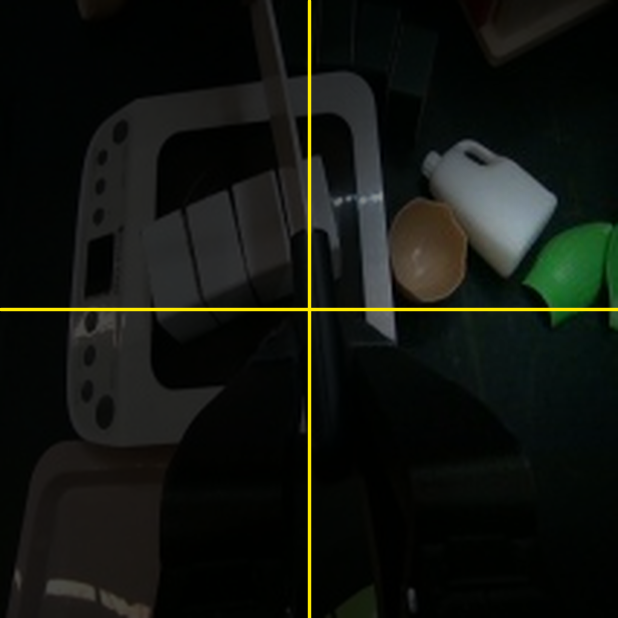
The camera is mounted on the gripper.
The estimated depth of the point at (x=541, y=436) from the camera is 25 centimeters.
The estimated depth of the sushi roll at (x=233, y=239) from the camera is 21 centimeters.
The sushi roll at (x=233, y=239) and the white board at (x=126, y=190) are 10 centimeters apart.
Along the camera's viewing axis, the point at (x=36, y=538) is 25 centimeters out.
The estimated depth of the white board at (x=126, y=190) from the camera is 27 centimeters.
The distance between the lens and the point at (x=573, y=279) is 26 centimeters.
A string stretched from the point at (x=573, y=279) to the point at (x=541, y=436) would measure 7 centimeters.
